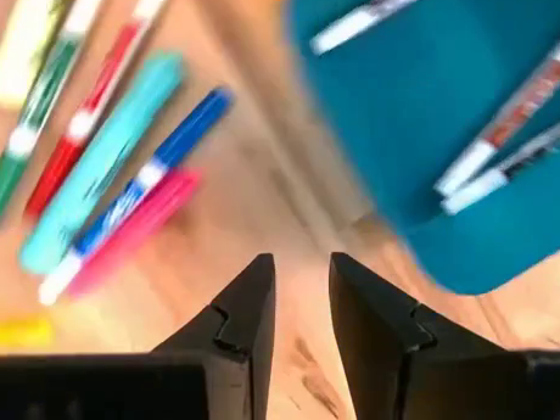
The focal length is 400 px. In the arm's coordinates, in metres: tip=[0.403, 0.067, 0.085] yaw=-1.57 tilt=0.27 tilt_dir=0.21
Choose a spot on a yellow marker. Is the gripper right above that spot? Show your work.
Yellow marker: pixel (39, 11)
Where the gripper would land: (295, 223)
Error right in the image ≈ -0.118 m
Error up in the image ≈ 0.099 m
Image right, in the arm's axes = (cos(yaw), sin(yaw)) = (cos(-1.57), sin(-1.57)) = (0.001, -1.000)
Image up, in the arm's axes = (-sin(yaw), cos(yaw)) = (1.000, 0.001)
Move = error right · image right + error up · image up = -0.118 · (0.001, -1.000) + 0.099 · (1.000, 0.001) = (0.099, 0.118) m
New position = tip + move = (0.403, 0.067) + (0.099, 0.118) = (0.502, 0.185) m
Length of the move = √(0.099² + 0.118²) = 0.154 m
Lined up (within 0.02 m)? 0.154 ≥ 0.02, so no
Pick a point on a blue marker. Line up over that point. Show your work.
Blue marker: pixel (172, 151)
Where the gripper would land: (295, 223)
Error right in the image ≈ -0.059 m
Error up in the image ≈ 0.035 m
Image right, in the arm's axes = (cos(yaw), sin(yaw)) = (cos(-1.57), sin(-1.57)) = (0.001, -1.000)
Image up, in the arm's axes = (-sin(yaw), cos(yaw)) = (1.000, 0.001)
Move = error right · image right + error up · image up = -0.059 · (0.001, -1.000) + 0.035 · (1.000, 0.001) = (0.035, 0.059) m
New position = tip + move = (0.403, 0.067) + (0.035, 0.059) = (0.438, 0.126) m
Length of the move = √(0.035² + 0.059²) = 0.069 m
Lined up before the move (within 0.02 m)? 0.069 ≥ 0.02, so no
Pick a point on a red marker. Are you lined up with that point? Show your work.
Red marker: pixel (72, 144)
Where the gripper would land: (295, 223)
Error right in the image ≈ -0.107 m
Error up in the image ≈ 0.039 m
Image right, in the arm's axes = (cos(yaw), sin(yaw)) = (cos(-1.57), sin(-1.57)) = (0.001, -1.000)
Image up, in the arm's axes = (-sin(yaw), cos(yaw)) = (1.000, 0.001)
Move = error right · image right + error up · image up = -0.107 · (0.001, -1.000) + 0.039 · (1.000, 0.001) = (0.039, 0.107) m
New position = tip + move = (0.403, 0.067) + (0.039, 0.107) = (0.442, 0.174) m
Length of the move = √(0.039² + 0.107²) = 0.114 m
Lined up (within 0.02 m)? 0.114 ≥ 0.02, so no
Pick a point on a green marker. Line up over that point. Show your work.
Green marker: pixel (63, 55)
Where the gripper would land: (295, 223)
Error right in the image ≈ -0.110 m
Error up in the image ≈ 0.081 m
Image right, in the arm's axes = (cos(yaw), sin(yaw)) = (cos(-1.57), sin(-1.57)) = (0.001, -1.000)
Image up, in the arm's axes = (-sin(yaw), cos(yaw)) = (1.000, 0.001)
Move = error right · image right + error up · image up = -0.110 · (0.001, -1.000) + 0.081 · (1.000, 0.001) = (0.081, 0.110) m
New position = tip + move = (0.403, 0.067) + (0.081, 0.110) = (0.484, 0.177) m
Length of the move = √(0.081² + 0.110²) = 0.137 m
Lined up before the move (within 0.02 m)? 0.137 ≥ 0.02, so no
